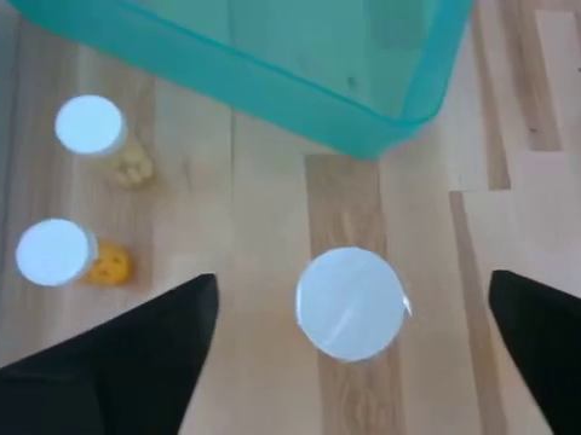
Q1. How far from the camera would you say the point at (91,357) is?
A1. 6.4 centimetres

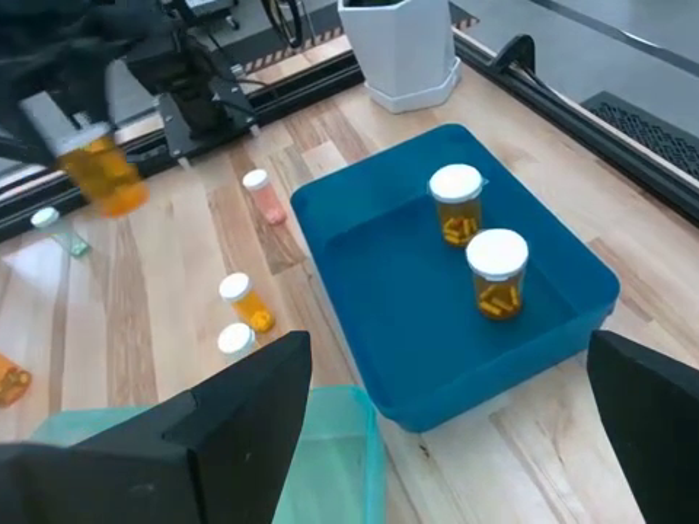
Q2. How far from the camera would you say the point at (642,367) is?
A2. 7.8 centimetres

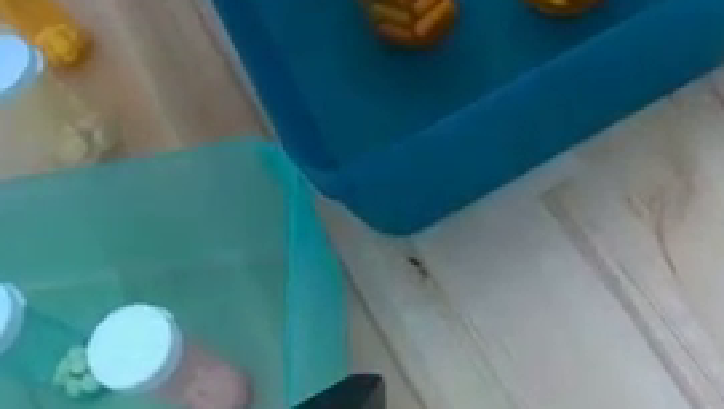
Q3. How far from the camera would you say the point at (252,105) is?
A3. 39.1 centimetres

